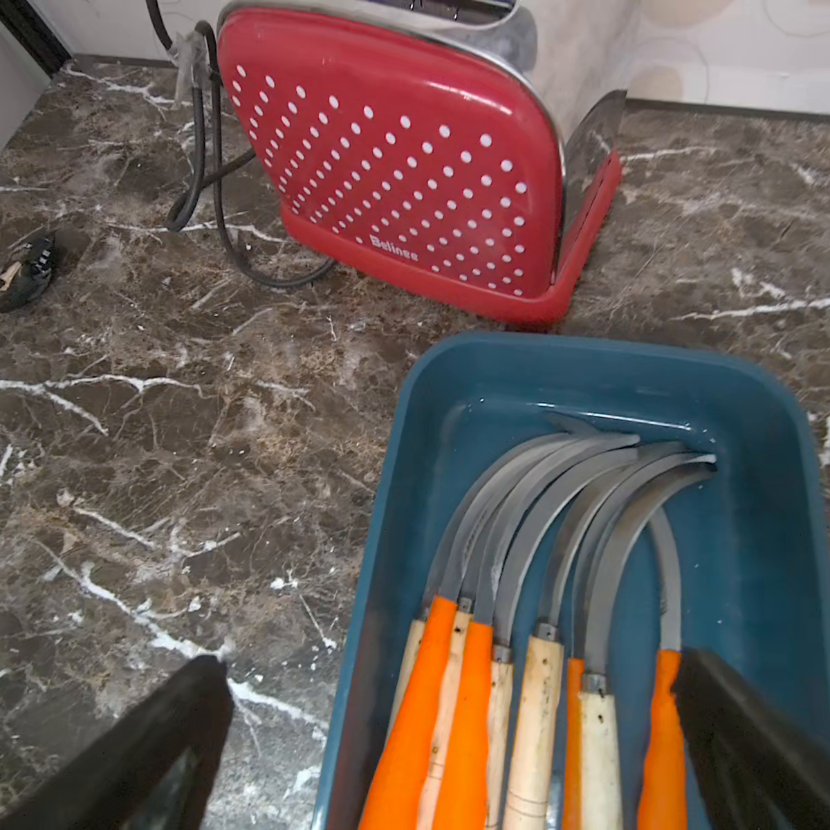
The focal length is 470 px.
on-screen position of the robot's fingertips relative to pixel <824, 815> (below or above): above
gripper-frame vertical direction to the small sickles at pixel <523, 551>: down
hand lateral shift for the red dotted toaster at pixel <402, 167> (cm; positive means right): -3.5
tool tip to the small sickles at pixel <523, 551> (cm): 23.1
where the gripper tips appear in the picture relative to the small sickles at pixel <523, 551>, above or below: below
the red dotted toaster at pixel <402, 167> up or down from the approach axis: up
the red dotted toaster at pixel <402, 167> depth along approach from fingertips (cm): 26.3
